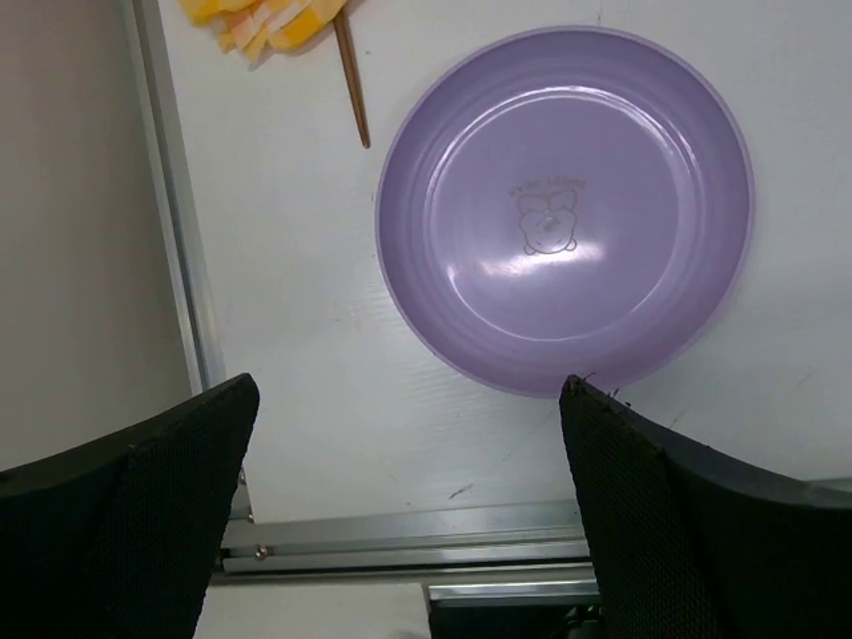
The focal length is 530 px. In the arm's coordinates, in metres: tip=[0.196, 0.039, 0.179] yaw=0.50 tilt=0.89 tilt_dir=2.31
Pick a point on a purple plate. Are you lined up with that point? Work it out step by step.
Purple plate: pixel (566, 205)
Going straight down, the gripper lands at: (498, 344)
Gap right in the image ≈ 0.039 m
Gap up in the image ≈ 0.081 m
Image right, in the arm's axes = (cos(yaw), sin(yaw)) = (cos(0.50), sin(0.50)) = (0.878, 0.479)
Image up, in the arm's axes = (-sin(yaw), cos(yaw)) = (-0.479, 0.878)
Move = gap right × image right + gap up × image up = 0.039 × (0.878, 0.479) + 0.081 × (-0.479, 0.878) = (-0.005, 0.090) m
New position = tip + move = (0.196, 0.039) + (-0.005, 0.090) = (0.191, 0.129) m
Length of the move = √((-0.005)² + 0.090²) = 0.090 m
Lined up (within 0.02 m)? 0.090 ≥ 0.02, so no
